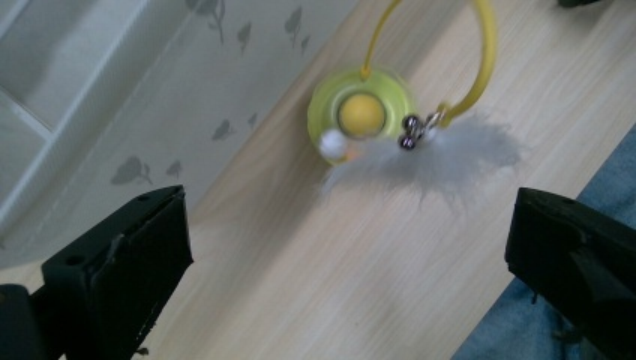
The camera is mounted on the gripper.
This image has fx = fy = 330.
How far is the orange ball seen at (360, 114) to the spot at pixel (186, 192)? 6.0 inches
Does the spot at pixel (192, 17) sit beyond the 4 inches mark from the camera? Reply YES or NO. YES
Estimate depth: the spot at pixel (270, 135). 12.3 inches
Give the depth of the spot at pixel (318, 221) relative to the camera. 12.1 inches
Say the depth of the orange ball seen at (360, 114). 9.8 inches
